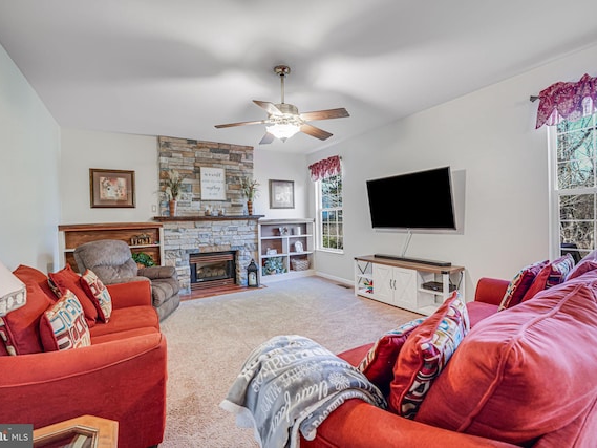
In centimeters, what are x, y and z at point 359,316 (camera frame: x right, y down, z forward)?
(74, 113, 365)

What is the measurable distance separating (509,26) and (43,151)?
15.2 ft

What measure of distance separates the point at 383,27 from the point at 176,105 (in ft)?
8.19

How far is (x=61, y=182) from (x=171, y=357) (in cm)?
336

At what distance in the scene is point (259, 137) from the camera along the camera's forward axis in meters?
5.08

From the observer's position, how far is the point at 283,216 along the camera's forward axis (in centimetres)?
621

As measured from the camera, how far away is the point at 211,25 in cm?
214

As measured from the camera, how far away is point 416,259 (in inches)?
160

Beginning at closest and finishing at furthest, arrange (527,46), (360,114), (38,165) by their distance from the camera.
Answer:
(527,46) < (38,165) < (360,114)

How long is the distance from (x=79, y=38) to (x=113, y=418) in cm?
257

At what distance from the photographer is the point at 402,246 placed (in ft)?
14.3

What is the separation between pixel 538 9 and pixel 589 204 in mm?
1748

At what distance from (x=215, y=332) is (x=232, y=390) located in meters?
2.37

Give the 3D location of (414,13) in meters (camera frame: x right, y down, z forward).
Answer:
(0.80, -1.46, 2.07)

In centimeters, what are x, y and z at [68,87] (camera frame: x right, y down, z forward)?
(-236, -140, 306)

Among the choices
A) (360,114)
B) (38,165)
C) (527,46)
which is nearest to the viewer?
(527,46)

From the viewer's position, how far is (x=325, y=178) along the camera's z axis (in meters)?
6.06

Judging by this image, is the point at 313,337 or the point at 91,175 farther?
the point at 91,175

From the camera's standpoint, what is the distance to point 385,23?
218cm

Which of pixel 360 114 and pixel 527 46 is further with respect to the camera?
pixel 360 114

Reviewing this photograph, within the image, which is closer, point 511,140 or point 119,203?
point 511,140

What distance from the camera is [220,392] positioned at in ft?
6.96

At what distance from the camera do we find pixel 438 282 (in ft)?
12.5
